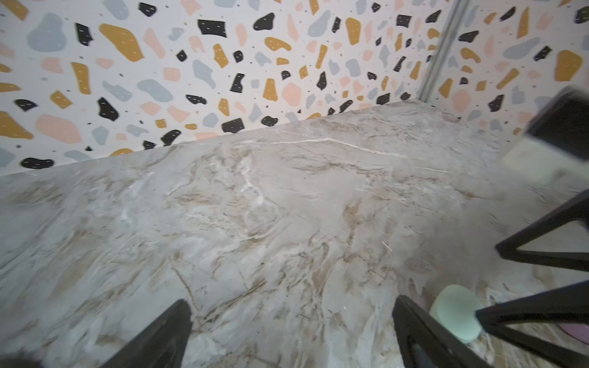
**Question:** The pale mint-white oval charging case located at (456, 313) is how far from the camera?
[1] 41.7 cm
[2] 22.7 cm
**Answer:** 2

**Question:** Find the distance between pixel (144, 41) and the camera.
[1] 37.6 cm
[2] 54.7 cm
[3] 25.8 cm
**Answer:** 1

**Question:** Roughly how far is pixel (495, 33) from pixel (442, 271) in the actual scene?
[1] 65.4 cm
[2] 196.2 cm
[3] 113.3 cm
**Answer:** 1

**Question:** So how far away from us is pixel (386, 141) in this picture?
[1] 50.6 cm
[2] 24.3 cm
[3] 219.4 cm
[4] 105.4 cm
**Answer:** 1

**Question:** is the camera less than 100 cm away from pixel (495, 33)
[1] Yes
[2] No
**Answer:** 1

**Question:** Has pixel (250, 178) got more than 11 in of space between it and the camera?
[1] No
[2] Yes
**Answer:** 2

